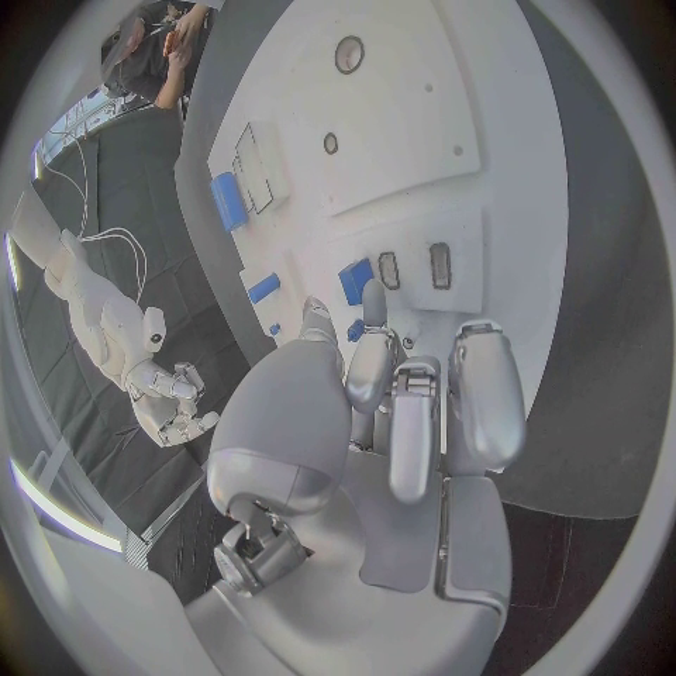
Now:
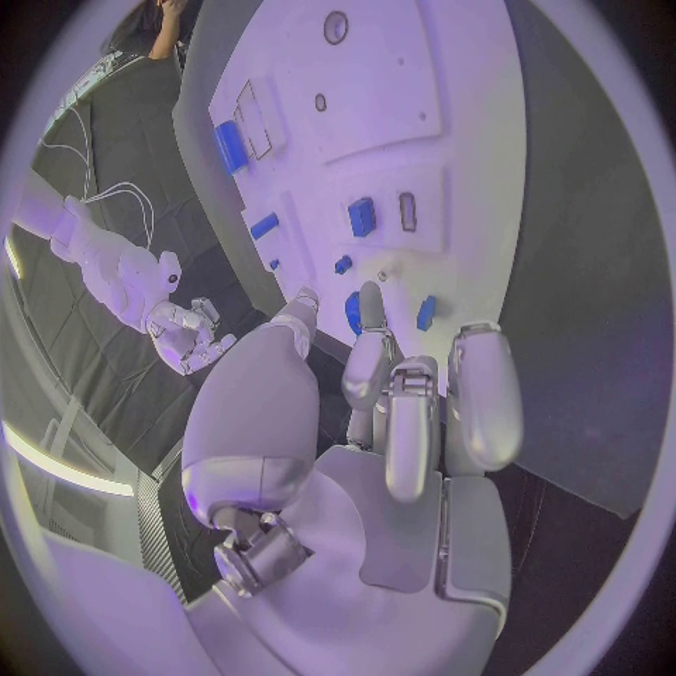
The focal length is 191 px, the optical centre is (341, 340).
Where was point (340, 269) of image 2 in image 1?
[353, 336]
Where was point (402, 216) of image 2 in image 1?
[432, 271]
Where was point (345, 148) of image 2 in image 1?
[362, 194]
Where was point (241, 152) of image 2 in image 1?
[240, 207]
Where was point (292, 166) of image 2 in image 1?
[295, 221]
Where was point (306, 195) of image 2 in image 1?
[312, 253]
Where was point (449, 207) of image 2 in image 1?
[488, 257]
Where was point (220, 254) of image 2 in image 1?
[219, 314]
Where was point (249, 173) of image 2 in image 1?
[248, 230]
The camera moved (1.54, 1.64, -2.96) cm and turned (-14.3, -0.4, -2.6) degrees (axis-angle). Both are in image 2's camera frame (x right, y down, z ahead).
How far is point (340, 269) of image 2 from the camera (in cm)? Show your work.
Same point in image 1: (353, 336)
Lens distortion: too large to triangulate
Depth by eye ≈ 20.5 cm
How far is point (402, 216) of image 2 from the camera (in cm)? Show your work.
Same point in image 1: (432, 271)
Lens distortion: too large to triangulate
Depth by eye ≈ 12.8 cm
